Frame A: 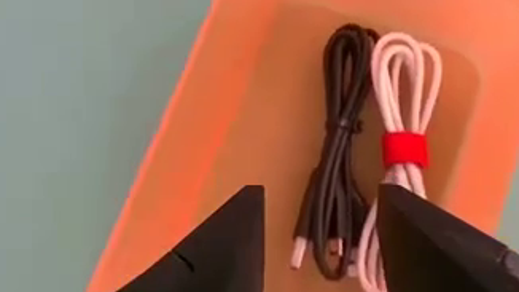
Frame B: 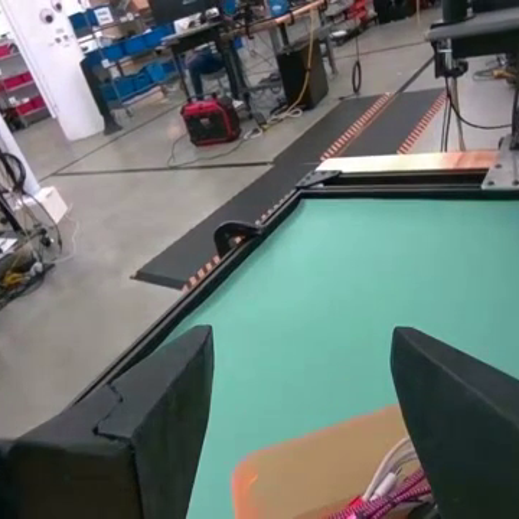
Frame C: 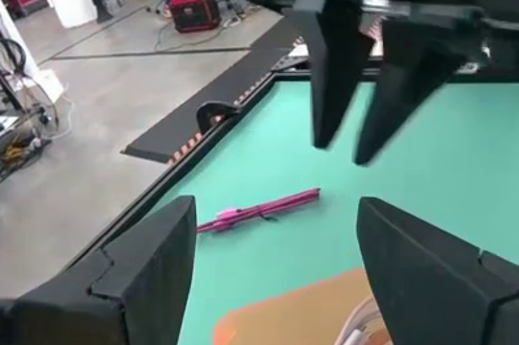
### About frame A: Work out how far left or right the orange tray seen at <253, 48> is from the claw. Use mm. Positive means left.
+27

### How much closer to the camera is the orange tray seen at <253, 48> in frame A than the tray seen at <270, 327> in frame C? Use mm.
68

